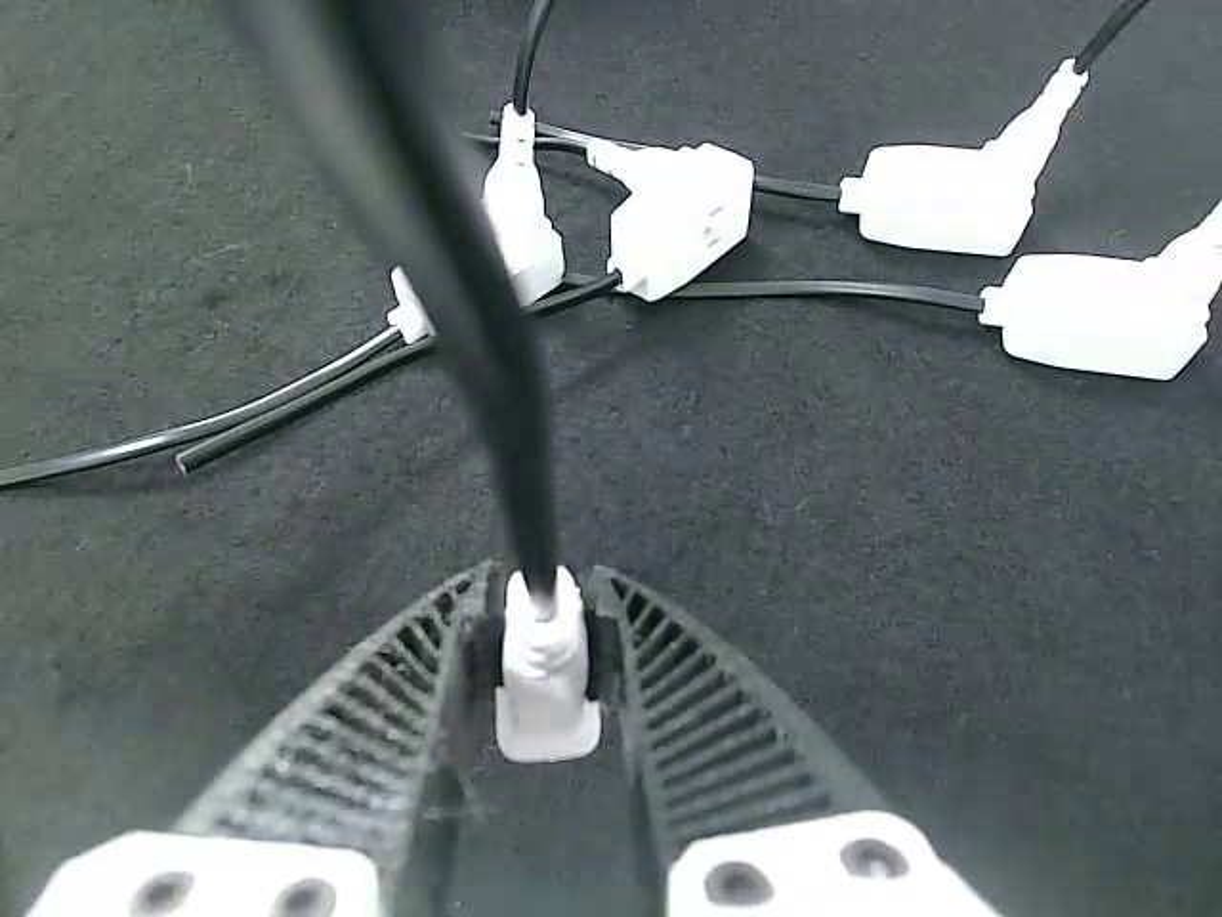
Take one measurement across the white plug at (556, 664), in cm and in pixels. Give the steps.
Physical size ≈ 1.2 cm
Opposite edges: (501, 664), (587, 664)
Apparent size = 587 - 501 = 86 px
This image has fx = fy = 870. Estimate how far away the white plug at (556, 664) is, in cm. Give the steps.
Depth = focal length × physical size / apparent size = 870 × 1.2 / 86 = 12.1 cm
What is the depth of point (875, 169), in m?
0.27
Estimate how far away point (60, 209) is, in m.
0.31
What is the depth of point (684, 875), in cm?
7.4
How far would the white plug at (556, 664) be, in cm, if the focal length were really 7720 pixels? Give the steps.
Depth = focal length × physical size / apparent size = 7720 × 1.2 / 86 = 107.7 cm
